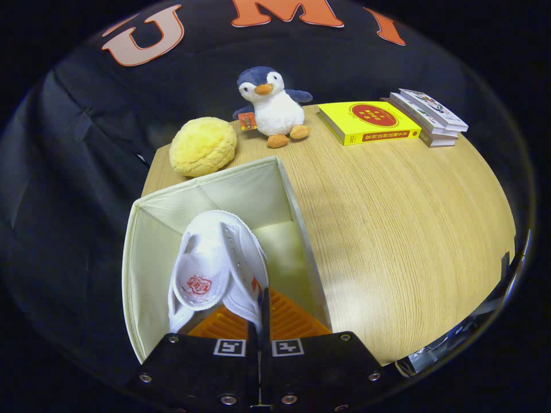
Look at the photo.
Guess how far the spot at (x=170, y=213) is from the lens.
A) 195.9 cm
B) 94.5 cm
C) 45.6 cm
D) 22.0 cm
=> D) 22.0 cm
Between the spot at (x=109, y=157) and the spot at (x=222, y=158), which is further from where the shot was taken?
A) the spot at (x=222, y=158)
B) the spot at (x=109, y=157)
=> B) the spot at (x=109, y=157)
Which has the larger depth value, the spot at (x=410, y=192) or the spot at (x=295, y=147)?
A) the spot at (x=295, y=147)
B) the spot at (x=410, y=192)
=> A) the spot at (x=295, y=147)
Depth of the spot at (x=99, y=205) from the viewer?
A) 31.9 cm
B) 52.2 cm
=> B) 52.2 cm
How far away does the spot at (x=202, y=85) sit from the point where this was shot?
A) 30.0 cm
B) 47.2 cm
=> B) 47.2 cm
